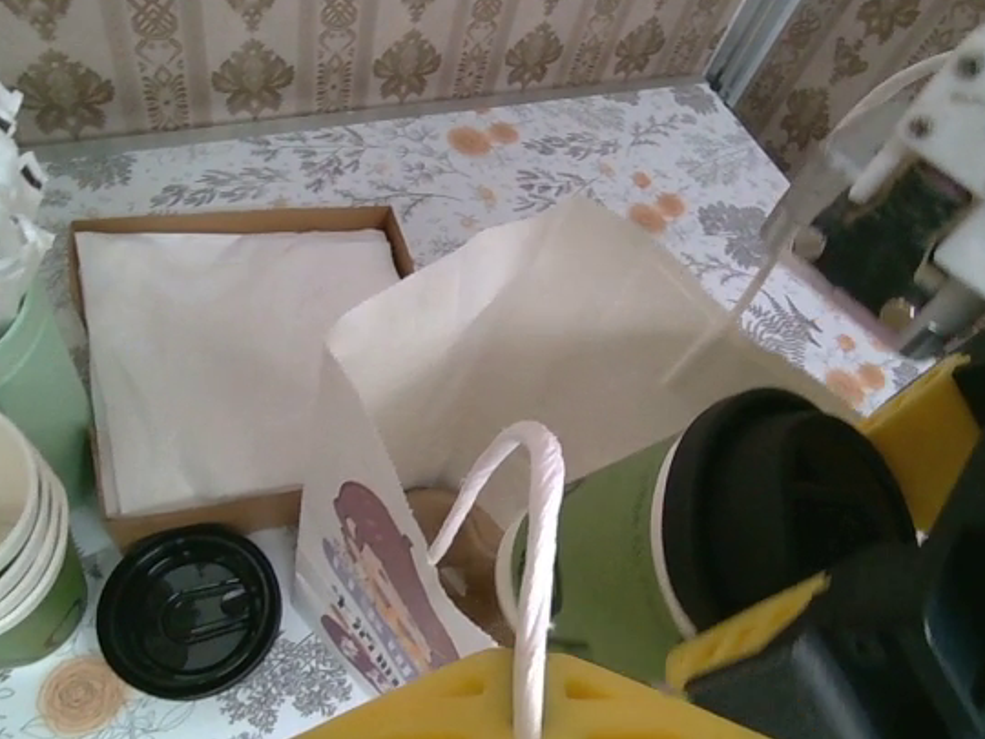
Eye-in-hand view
- How far from the camera would you say the loose black lid @ (188,610) is?
A) 0.38 meters
B) 0.68 meters
- A
- Set the gripper width for the loose black lid @ (188,610): how wide is it?
A) 0.03 meters
B) 0.05 meters
C) 0.01 meters
D) 0.09 meters
- D
- How far back from the lens is the takeout coffee @ (752,524)?
A) 0.24 meters
B) 0.17 meters
- B
